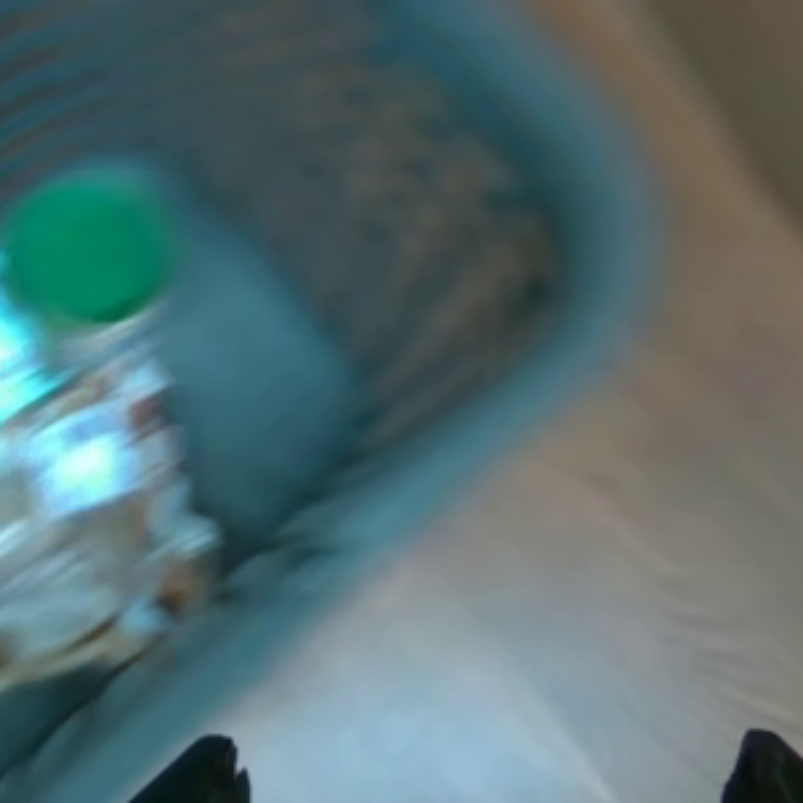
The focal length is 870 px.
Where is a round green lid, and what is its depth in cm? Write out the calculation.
Pixel: (91, 248)
Edge pixels: (1, 247), (174, 247)
Size in pixels = 174 − 1 = 173 px
Actual size ≈ 7.6 cm
Depth = focal length × actual size / size in pixels = 870 × 7.6 / 173 = 38.2 cm
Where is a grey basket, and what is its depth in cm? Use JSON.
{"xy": [386, 155], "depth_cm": 33.4}
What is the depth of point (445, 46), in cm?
27.1
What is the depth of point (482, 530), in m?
0.531
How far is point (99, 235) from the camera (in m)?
0.397
